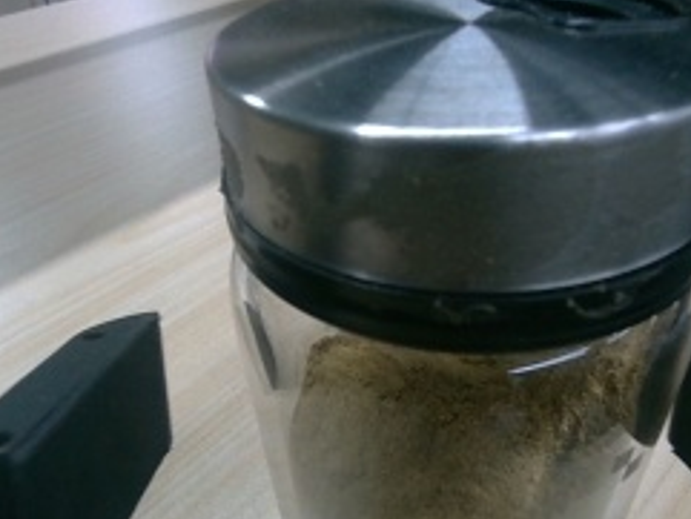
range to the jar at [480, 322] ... 7.0 cm
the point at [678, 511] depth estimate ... 16.3 cm
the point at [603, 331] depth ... 7.5 cm
